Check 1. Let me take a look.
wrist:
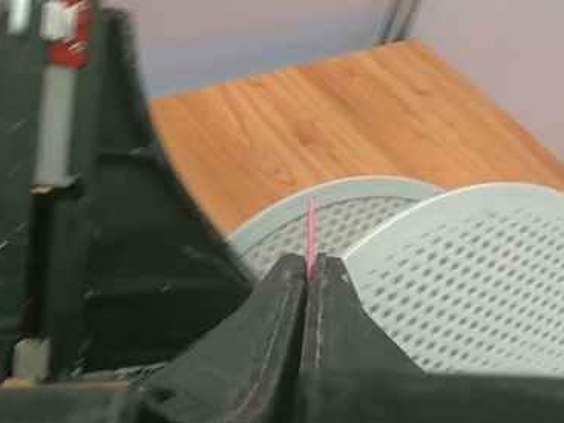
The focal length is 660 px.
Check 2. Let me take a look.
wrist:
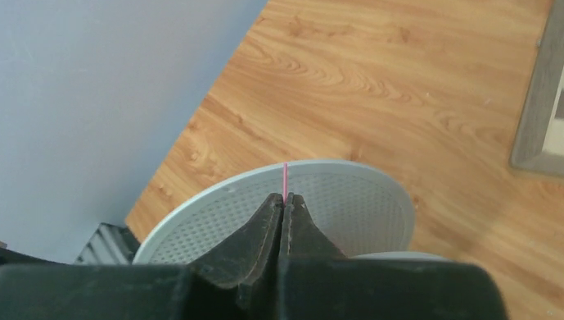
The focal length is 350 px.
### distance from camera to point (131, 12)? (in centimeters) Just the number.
53.0

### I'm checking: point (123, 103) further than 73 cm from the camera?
nope

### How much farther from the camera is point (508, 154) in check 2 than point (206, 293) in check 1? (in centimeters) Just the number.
13.5

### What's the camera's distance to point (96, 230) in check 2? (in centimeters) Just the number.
64.5

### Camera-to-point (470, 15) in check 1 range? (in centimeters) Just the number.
79.7

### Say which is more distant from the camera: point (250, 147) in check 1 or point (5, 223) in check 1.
point (250, 147) in check 1

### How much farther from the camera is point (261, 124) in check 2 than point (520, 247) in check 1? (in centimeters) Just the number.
34.1

